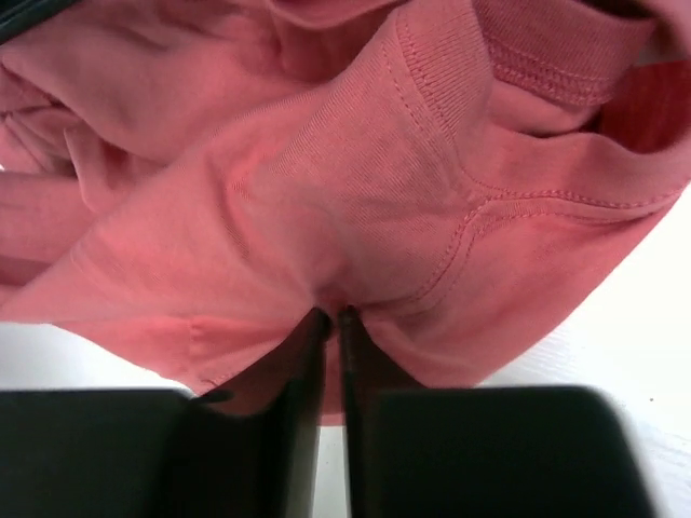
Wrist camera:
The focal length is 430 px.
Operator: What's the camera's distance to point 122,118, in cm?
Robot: 16 centimeters
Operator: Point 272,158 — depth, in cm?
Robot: 13 centimeters
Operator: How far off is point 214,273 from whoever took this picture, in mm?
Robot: 150 millimeters
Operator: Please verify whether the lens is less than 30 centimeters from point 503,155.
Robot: yes
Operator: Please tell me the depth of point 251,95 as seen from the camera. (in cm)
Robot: 15 centimeters
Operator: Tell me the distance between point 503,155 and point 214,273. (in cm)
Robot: 10 centimeters
